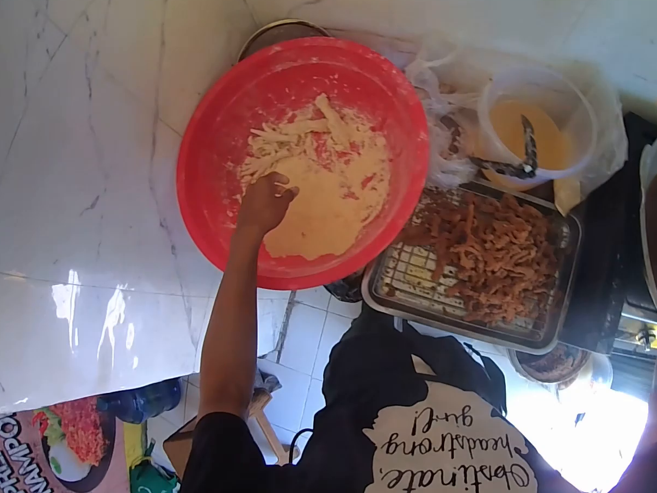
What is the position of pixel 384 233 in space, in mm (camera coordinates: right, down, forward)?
(80, -19, 470)

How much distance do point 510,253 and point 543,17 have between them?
0.40m

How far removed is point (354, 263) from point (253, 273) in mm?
144

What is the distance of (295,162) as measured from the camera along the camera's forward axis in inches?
26.73

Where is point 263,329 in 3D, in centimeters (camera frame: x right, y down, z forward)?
(-25.1, 30.9, 121.4)

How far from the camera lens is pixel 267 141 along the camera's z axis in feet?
2.21

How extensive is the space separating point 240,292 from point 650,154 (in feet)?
2.09

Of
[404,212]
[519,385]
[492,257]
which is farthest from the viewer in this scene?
[519,385]

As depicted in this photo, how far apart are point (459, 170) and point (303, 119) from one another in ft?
1.14

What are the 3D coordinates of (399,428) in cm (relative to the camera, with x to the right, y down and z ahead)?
(5.9, 17.7, 28.3)

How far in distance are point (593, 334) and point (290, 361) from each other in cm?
113.7

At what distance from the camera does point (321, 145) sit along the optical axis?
0.67 meters

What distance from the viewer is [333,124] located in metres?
0.65

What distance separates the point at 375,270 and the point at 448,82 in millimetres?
412

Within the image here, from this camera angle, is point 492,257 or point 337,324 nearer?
point 492,257

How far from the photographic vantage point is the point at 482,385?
448 mm

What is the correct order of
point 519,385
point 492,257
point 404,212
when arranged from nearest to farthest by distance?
point 404,212
point 492,257
point 519,385

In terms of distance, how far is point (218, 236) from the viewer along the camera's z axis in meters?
0.57

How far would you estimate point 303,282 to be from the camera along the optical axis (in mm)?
485

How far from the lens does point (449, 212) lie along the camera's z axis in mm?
603

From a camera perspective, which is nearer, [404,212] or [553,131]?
[404,212]

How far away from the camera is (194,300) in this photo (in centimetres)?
73.6
